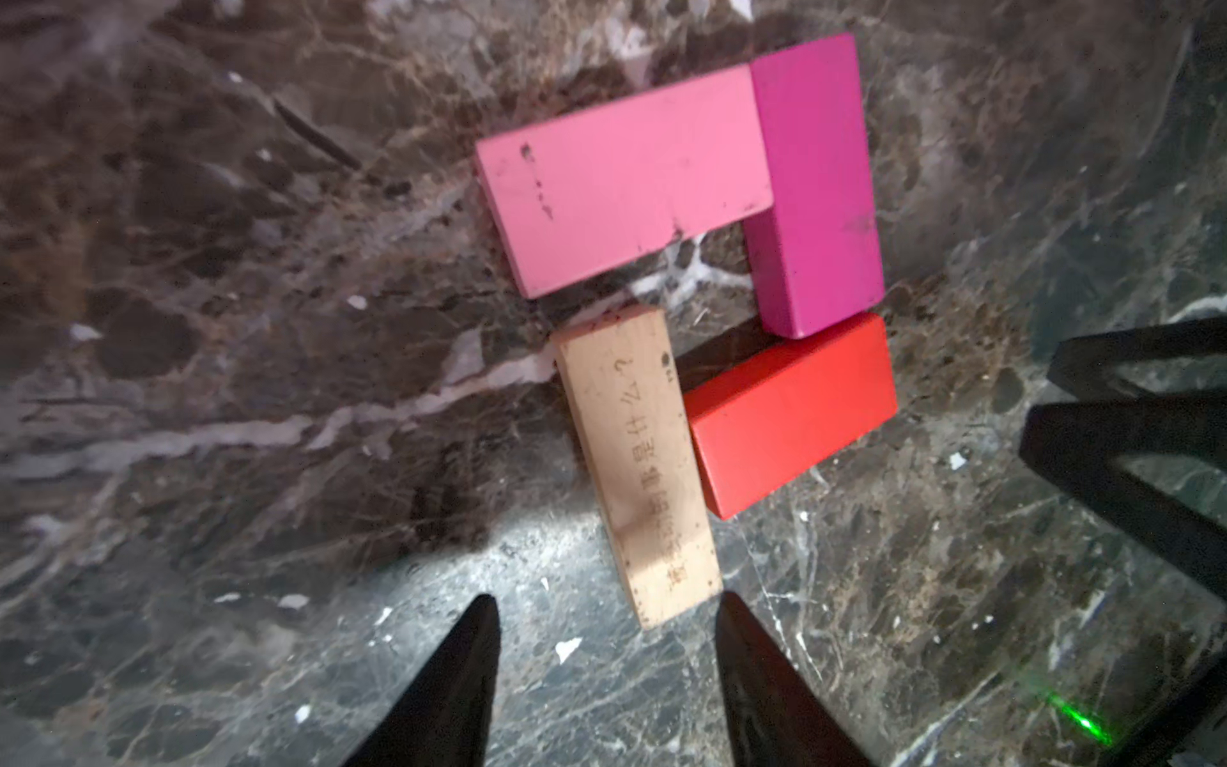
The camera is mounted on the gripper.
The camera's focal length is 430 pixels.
- If I'm looking through this camera, how far away is the magenta block at (813, 185), in mm?
= 101
- If I'm looking through this camera, how far away is the pink block at (624, 179), in mm?
= 88
- If I'm looking through this camera, how far away is the red block at (789, 411), in mm?
= 112
- If I'm looking through this camera, how far away is the tan block at (636, 465), in mm?
= 102
- What's the minimum gripper opening that fits around the red block at (789, 411), in mm?
= 32
- Estimate the distance that separates the pink block at (624, 179) and the red block at (789, 411). (Unit: mm)
= 68
